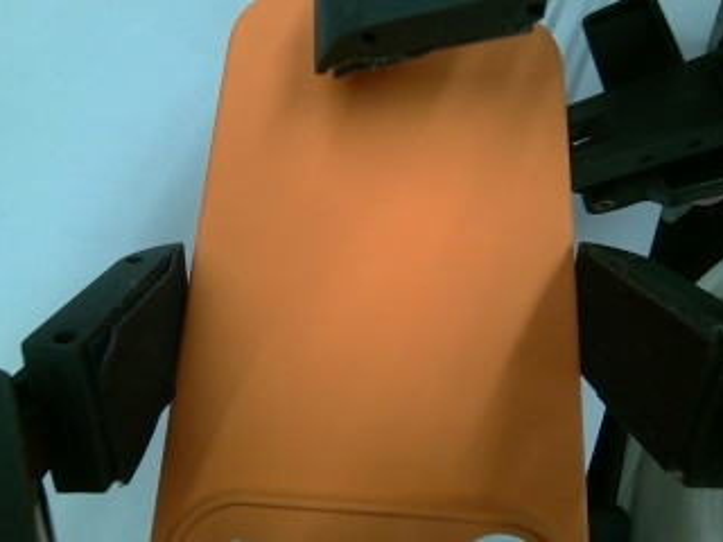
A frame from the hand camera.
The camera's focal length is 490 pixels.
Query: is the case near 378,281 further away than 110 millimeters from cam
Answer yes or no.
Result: no
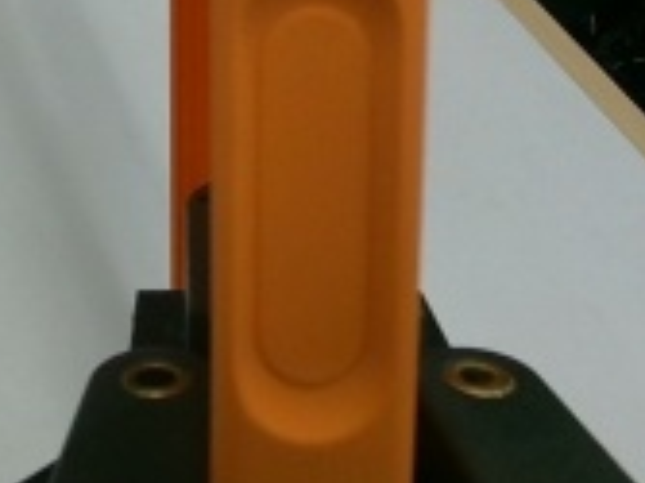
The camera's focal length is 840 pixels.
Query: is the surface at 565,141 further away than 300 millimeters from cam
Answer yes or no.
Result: yes
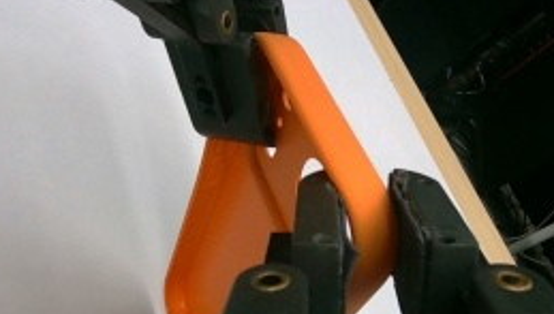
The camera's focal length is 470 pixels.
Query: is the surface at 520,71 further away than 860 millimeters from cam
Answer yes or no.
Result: yes
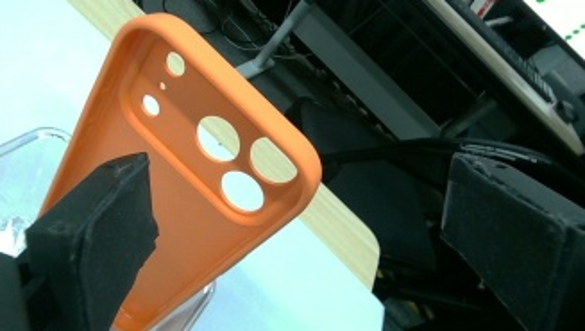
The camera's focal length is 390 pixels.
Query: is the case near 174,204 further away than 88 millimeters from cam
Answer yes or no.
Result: yes
